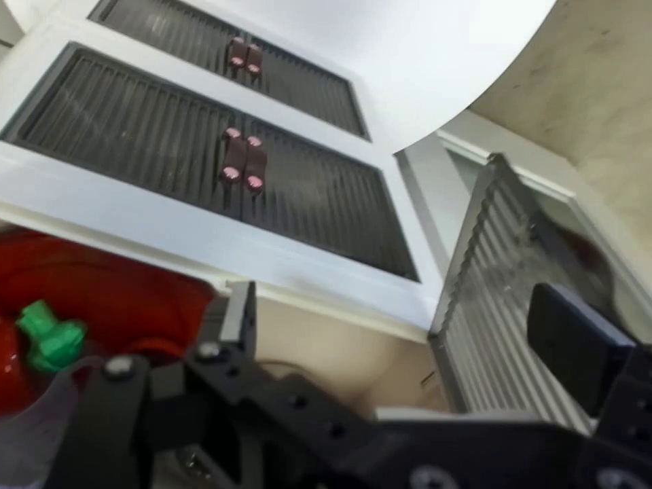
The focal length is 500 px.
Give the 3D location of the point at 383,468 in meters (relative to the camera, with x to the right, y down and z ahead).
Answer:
(0.008, 0.033, 0.075)

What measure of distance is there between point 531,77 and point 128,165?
174.2 centimetres

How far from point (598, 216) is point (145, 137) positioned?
160.0 cm

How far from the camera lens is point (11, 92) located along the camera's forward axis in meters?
0.389

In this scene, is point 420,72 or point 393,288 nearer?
point 393,288

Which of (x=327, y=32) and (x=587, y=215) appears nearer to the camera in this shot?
(x=327, y=32)

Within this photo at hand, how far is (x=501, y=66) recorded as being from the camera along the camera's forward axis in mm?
925

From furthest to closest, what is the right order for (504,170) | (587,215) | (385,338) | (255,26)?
(587,215) → (255,26) → (385,338) → (504,170)

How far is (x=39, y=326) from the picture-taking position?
0.393 meters

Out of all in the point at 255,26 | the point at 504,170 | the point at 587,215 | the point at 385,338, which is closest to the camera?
the point at 504,170

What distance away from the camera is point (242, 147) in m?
0.513

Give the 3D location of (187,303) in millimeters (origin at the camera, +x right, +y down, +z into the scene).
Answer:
(-121, 51, 428)

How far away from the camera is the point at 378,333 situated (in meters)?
0.493

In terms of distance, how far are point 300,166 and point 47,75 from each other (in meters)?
0.263

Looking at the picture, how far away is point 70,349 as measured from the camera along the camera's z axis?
0.405 meters

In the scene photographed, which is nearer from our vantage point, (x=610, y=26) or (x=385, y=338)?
(x=385, y=338)

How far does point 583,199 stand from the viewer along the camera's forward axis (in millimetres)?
1743

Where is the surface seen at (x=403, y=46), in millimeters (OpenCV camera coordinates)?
(133, -343, 871)

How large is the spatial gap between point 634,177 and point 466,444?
7.922 feet

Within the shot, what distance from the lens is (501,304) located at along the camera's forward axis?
350 millimetres

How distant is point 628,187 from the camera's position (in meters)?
2.175

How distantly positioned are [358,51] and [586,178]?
161.6cm

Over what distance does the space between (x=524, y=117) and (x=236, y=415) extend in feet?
6.679
